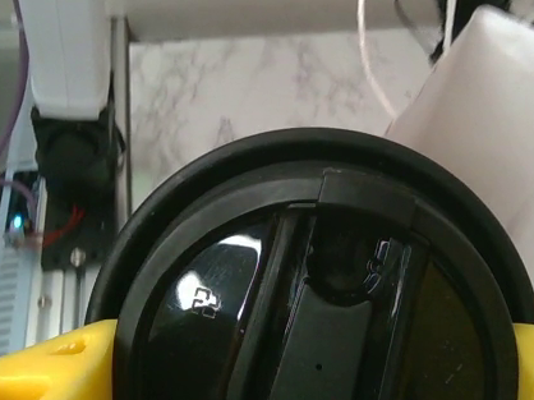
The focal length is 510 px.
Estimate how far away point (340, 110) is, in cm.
67.6
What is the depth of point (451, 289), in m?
0.09
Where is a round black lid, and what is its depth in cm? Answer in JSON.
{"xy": [323, 295], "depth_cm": 8.5}
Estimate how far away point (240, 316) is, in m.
0.09
